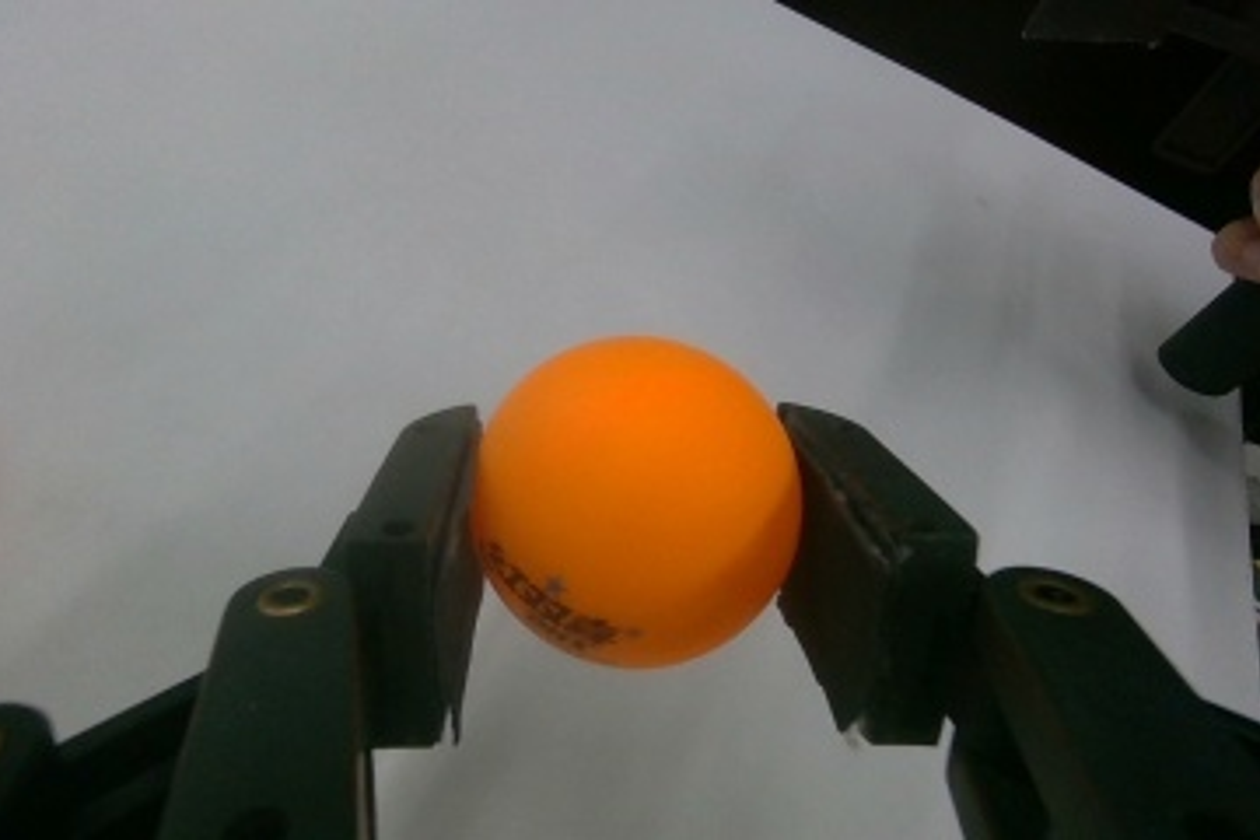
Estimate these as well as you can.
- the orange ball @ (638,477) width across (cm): 3
